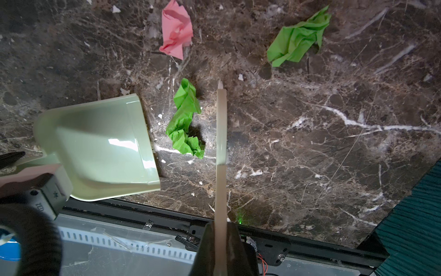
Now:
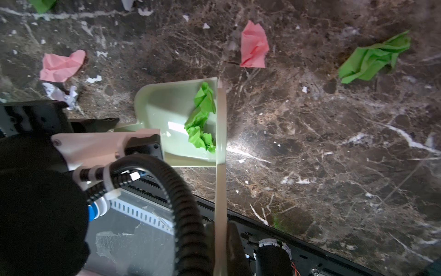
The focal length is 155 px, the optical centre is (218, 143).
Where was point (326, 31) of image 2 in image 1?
[251, 10]
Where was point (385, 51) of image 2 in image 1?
[309, 29]
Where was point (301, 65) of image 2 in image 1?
[232, 50]
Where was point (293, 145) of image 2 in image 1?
[240, 137]
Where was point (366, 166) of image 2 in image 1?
[311, 149]
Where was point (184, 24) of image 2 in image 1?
[87, 7]
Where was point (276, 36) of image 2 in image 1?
[200, 19]
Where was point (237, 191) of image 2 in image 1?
[193, 194]
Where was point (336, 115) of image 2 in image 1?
[276, 101]
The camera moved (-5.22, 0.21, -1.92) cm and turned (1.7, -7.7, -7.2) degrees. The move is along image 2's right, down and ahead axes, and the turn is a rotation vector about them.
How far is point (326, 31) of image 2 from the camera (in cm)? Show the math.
In image 1: (251, 10)
Lens distortion: small, but non-square pixels can throw off triangulation
Estimated depth ~ 17.8 cm
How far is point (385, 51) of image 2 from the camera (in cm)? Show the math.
In image 1: (309, 29)
Lens distortion: small, but non-square pixels can throw off triangulation
Estimated depth ~ 16.4 cm
